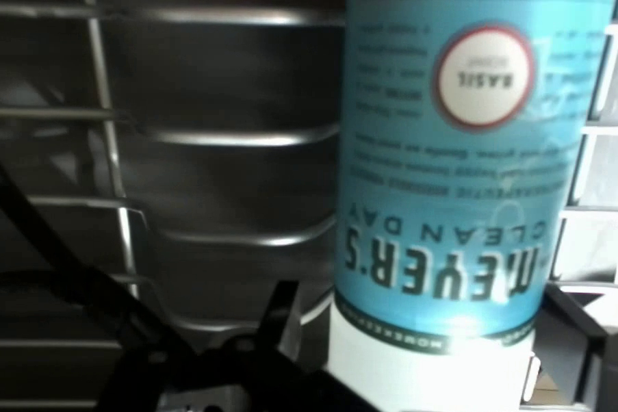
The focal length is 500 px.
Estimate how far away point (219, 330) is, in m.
0.201
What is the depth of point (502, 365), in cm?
13.9
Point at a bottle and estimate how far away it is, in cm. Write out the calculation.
Location: (449, 191)
Edges: (337, 199), (561, 211)
Size in the image = √((561 − 337)² + (211 − 199)²) = 224 px
True size ≈ 5.8 cm
Distance from the camera = focal length × true size / size in the image = 500 × 5.8 / 224 = 12.9 cm
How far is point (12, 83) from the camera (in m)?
0.169
